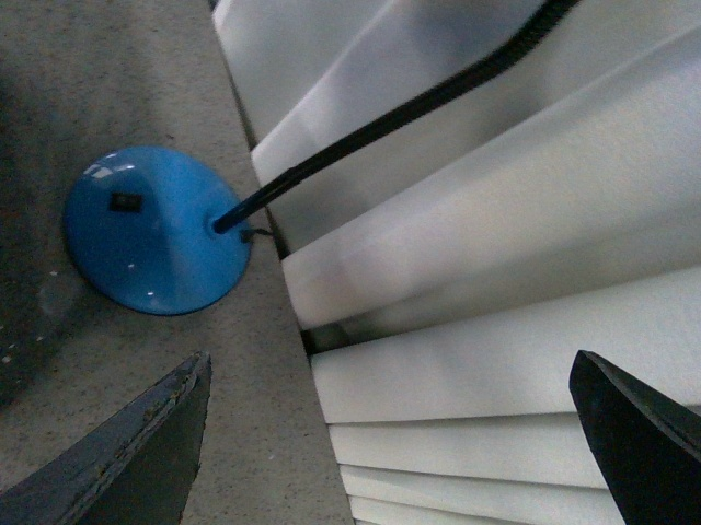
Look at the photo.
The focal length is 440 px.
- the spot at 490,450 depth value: 0.257 m
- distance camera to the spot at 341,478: 0.392 m
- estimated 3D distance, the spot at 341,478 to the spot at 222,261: 0.220 m
